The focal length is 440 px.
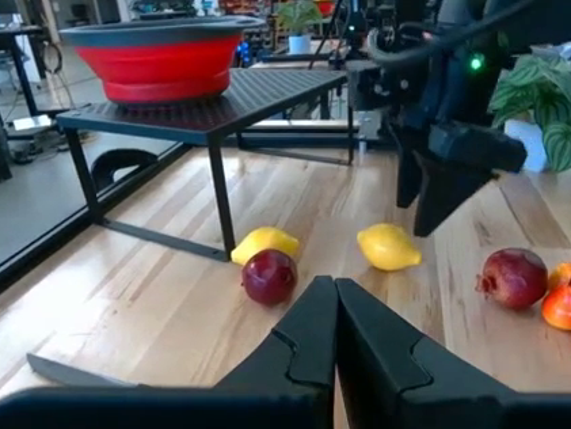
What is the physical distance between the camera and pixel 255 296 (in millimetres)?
372

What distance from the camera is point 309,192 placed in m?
0.611

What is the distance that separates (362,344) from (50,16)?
15.428ft

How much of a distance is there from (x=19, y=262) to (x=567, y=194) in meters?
0.644

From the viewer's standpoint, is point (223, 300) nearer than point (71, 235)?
Yes

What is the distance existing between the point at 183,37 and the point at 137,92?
0.275ft

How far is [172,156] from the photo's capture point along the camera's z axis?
30.01 inches

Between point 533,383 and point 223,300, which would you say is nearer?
point 533,383

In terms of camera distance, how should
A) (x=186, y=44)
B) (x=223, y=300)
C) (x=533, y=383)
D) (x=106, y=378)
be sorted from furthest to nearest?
1. (x=186, y=44)
2. (x=223, y=300)
3. (x=106, y=378)
4. (x=533, y=383)

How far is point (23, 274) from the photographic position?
45.5 cm

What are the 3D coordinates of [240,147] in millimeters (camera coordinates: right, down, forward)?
(-83, -125, 829)

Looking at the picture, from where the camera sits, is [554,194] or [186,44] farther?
[554,194]

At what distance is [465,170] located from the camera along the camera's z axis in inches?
12.64

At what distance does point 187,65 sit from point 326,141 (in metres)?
0.384

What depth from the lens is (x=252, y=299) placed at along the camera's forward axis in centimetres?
37.9

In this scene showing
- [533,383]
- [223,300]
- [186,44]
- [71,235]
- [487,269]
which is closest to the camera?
[533,383]

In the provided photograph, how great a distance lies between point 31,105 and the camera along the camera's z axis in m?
4.155

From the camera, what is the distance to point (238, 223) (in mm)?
537

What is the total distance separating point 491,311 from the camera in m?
0.351

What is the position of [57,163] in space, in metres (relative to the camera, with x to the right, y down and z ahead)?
(-1.999, -0.444, 3.892)

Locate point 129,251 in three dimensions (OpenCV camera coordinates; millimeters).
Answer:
(-173, 42, 490)

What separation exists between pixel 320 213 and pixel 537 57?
360 millimetres

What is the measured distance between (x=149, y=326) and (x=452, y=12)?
337 mm
